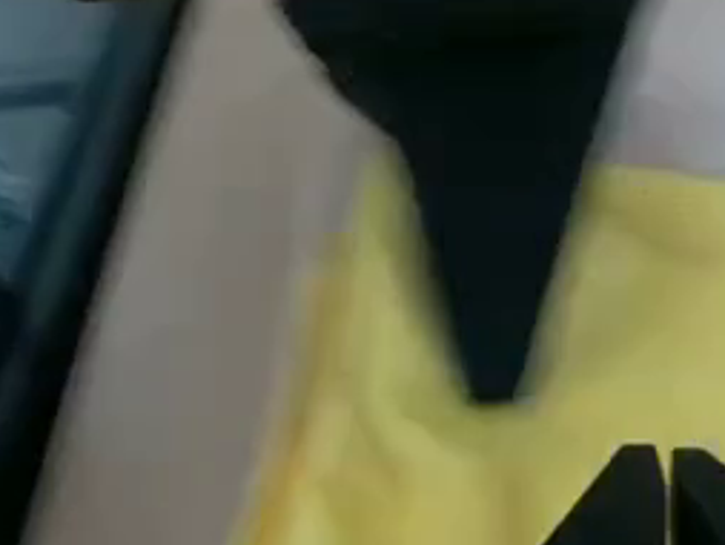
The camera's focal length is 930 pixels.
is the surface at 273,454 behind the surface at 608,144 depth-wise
nope
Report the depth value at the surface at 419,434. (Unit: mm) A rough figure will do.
199
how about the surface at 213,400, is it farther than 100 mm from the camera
yep
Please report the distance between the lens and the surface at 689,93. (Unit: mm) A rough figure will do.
255
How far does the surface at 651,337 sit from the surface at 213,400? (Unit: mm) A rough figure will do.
102
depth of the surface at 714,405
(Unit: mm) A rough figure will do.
187
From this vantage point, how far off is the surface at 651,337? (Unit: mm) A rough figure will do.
202
